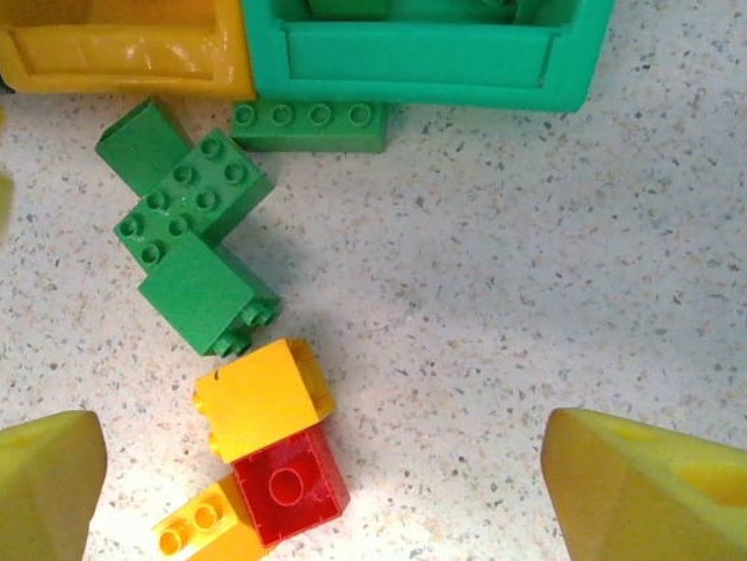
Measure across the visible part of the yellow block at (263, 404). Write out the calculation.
Actual size ≈ 3.1 cm
Endpoints: (242, 357), (279, 439)
Size in the image = √((279 − 242)² + (439 − 357)²) = 90 px
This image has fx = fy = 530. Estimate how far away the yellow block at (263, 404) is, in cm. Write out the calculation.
Depth = focal length × actual size / size in the image = 530 × 3.1 / 90 = 18.3 cm
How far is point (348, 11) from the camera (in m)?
0.223
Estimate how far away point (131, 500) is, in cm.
22.4
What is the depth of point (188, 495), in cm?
21.9
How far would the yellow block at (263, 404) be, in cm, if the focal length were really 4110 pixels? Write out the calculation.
Depth = focal length × actual size / size in the image = 4110 × 3.1 / 90 = 141.6 cm
